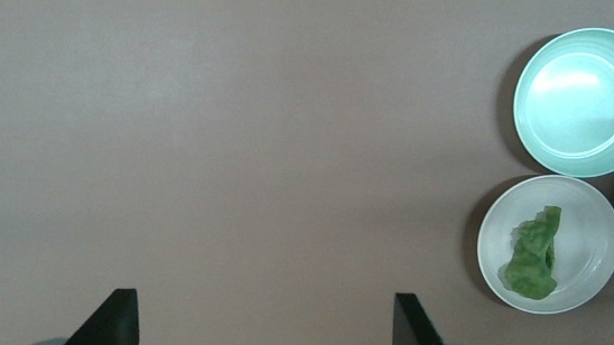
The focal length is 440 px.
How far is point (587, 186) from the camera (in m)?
0.585
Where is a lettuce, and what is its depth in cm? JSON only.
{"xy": [533, 252], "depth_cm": 58.5}
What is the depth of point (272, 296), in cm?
62.5
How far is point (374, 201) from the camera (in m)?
0.611
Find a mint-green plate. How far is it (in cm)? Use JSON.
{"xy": [582, 101], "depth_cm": 59.0}
